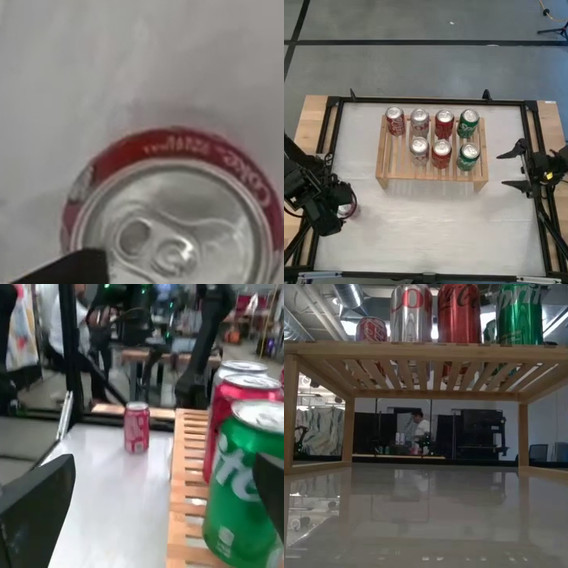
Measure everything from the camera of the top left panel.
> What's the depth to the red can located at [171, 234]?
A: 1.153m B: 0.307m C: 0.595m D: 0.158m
D
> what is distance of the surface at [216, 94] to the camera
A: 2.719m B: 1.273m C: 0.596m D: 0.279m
D
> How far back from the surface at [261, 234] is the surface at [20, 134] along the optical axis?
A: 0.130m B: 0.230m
A
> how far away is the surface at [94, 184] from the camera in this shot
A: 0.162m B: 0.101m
A
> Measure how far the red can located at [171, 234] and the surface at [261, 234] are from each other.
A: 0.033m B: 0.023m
B
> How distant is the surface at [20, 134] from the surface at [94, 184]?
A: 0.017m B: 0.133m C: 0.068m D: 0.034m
B
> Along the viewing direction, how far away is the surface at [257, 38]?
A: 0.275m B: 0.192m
A
